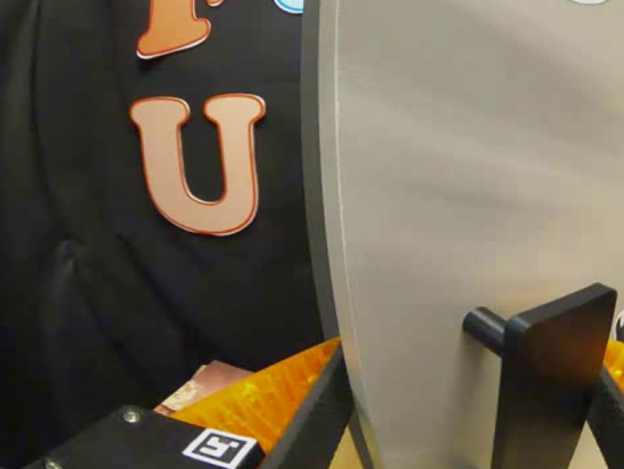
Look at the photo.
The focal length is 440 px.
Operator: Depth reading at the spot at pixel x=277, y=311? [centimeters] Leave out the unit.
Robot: 83.8
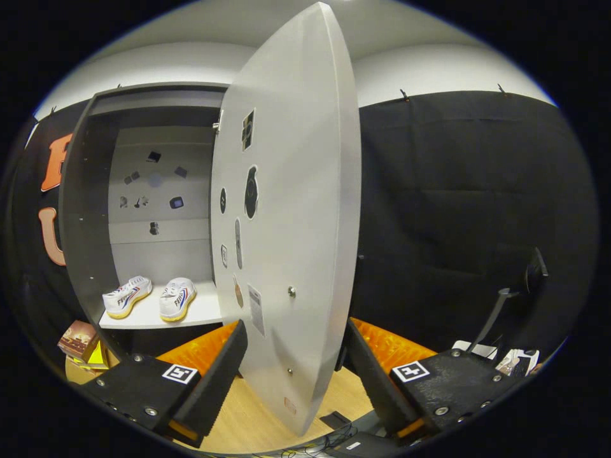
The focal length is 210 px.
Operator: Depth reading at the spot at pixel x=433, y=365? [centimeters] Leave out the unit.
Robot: 6.0
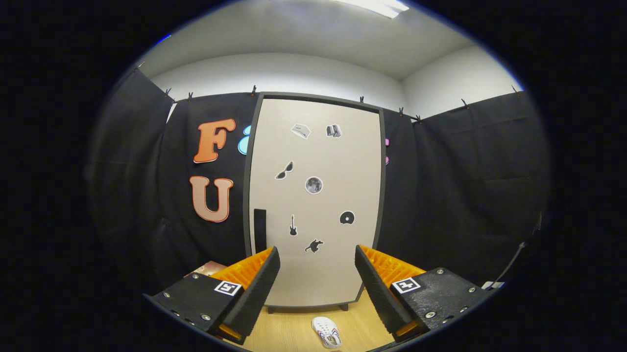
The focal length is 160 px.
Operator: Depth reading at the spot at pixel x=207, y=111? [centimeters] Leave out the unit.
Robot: 82.8
